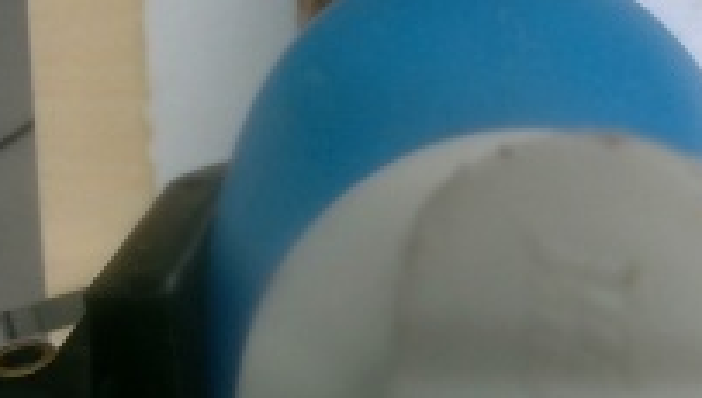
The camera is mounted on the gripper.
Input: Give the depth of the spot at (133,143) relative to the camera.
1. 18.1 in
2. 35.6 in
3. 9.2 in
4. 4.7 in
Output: 1. 18.1 in
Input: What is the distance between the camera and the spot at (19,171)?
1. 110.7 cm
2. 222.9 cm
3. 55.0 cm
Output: 1. 110.7 cm
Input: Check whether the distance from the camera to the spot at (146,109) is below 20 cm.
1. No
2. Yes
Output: 1. No
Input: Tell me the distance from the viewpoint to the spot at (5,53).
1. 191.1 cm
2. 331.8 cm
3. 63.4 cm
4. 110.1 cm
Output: 4. 110.1 cm
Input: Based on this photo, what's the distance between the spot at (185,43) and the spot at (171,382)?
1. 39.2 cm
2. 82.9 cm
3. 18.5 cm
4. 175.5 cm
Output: 1. 39.2 cm
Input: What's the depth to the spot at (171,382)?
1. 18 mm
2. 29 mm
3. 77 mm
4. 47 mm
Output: 3. 77 mm
